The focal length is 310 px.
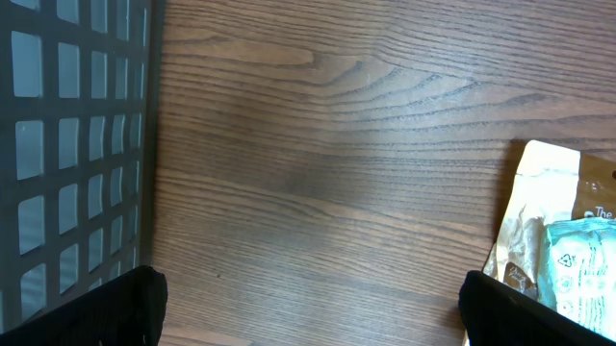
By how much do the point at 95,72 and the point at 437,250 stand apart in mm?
289

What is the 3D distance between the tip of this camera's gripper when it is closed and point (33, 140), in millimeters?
140

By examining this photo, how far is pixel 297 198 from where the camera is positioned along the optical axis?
0.931 feet

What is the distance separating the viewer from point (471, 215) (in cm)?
27.3

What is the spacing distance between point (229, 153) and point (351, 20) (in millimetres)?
152

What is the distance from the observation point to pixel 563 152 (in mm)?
233

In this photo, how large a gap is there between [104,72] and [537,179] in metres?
0.306

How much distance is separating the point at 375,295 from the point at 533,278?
0.423 feet

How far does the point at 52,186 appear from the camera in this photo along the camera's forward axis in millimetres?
155

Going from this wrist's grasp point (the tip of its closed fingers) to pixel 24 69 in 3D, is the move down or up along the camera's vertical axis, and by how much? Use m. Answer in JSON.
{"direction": "up", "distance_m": 0.078}

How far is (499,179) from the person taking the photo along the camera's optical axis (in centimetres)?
26.4

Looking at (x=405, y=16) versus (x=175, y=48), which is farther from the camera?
(x=175, y=48)

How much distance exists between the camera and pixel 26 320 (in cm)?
15.4

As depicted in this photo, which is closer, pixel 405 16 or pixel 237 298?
pixel 405 16

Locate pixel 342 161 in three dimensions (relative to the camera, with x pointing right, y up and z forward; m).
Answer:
(0.029, 0.011, 0.273)

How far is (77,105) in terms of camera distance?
0.165 metres

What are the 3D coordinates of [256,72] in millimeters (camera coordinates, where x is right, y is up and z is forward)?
(-45, 86, 265)

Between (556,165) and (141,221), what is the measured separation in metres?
0.334

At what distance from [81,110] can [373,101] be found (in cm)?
20.2

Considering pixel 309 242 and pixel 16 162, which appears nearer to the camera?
pixel 16 162

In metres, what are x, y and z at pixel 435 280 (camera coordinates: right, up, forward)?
(0.117, -0.098, 0.288)

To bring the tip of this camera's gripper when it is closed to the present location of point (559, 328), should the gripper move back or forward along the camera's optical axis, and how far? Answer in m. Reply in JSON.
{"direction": "back", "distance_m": 0.034}

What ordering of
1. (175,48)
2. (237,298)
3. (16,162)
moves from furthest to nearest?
1. (237,298)
2. (175,48)
3. (16,162)

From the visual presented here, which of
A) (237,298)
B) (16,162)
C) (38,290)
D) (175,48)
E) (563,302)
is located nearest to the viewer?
(16,162)

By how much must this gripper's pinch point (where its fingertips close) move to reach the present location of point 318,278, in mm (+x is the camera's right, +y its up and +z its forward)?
(9, -66, 203)

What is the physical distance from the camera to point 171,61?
0.882 ft

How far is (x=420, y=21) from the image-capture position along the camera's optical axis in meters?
0.245
